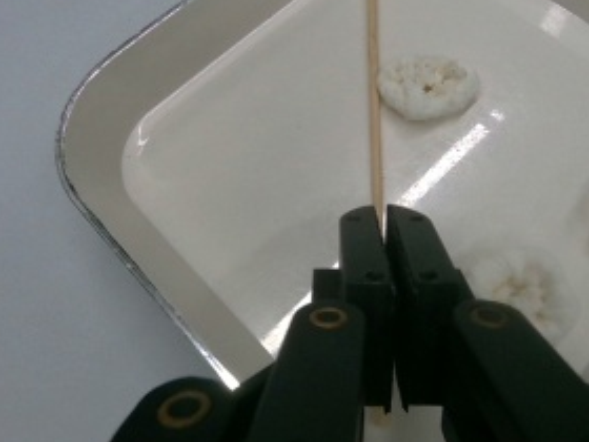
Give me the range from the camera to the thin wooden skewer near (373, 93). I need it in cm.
Somewhere near 13.2 cm.
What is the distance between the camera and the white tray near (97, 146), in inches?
The depth is 5.0 in.
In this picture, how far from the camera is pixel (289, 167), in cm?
Close to 12.7 cm.
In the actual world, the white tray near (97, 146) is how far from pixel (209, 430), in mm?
Looks like 94 mm.
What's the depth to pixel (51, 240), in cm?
Its depth is about 13.0 cm.
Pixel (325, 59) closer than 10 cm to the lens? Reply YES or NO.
NO
